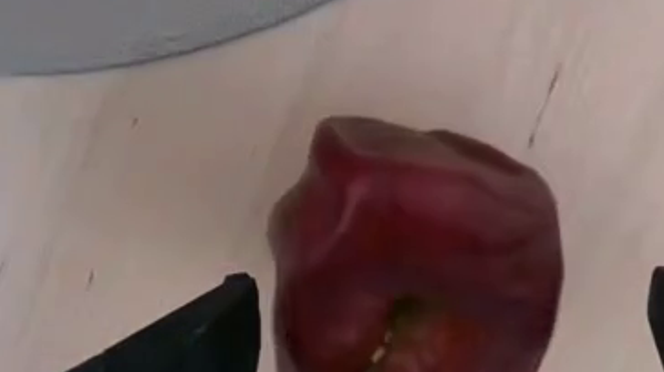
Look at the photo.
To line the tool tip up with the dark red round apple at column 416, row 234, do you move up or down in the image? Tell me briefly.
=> It's up.
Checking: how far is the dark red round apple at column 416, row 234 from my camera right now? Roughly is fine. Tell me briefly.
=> I'd say 10 centimetres.
